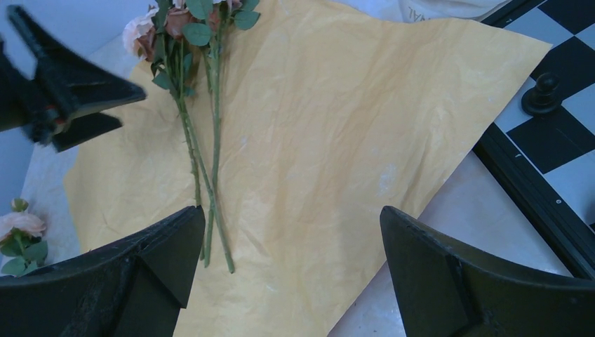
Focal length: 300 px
<question>which direction does the paper at (366,97) need to go to line up with the gripper, right or left as seen in the picture?</question>
<answer>left</answer>
<question>The paper at (366,97) needs to end up where the black pawn at (539,101) is; how far left/right, up/down and forward/back should it go by the camera's axes?</question>
<answer>right by 8.8 cm, down by 2.6 cm, back by 10.0 cm</answer>
<question>Robot gripper question: is the black-and-white checked board at (534,150) more than 10 cm from the fingertips in a straight line?</question>
<answer>yes</answer>
